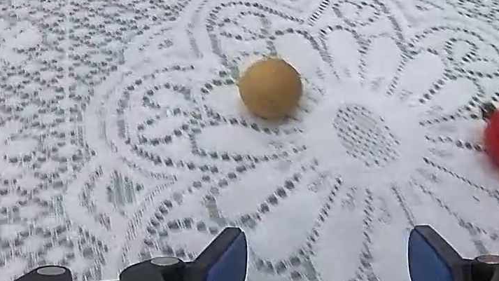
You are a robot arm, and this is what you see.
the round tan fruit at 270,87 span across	0.028 m
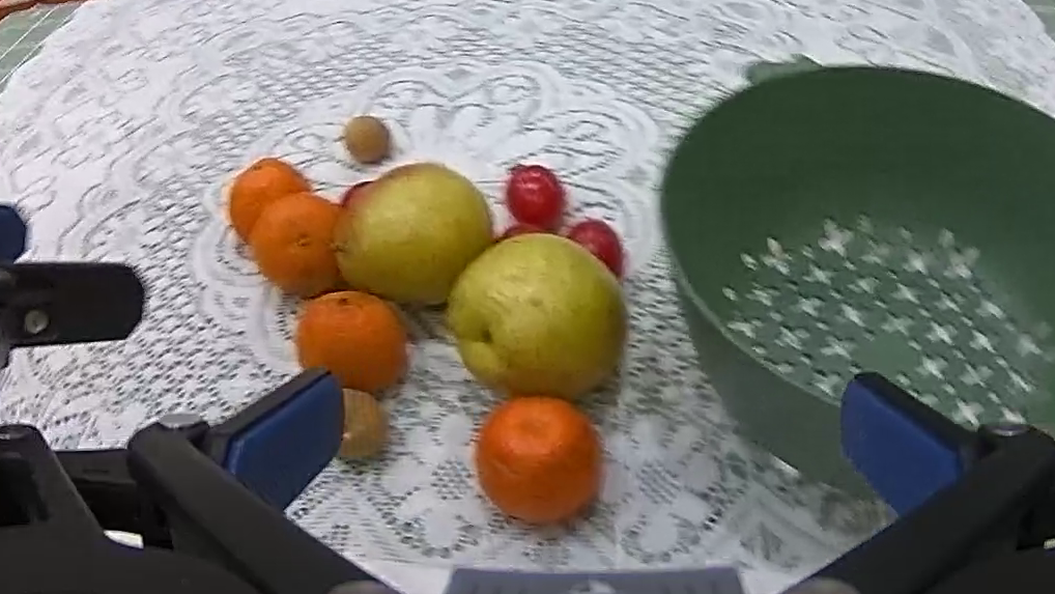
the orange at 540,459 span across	0.043 m
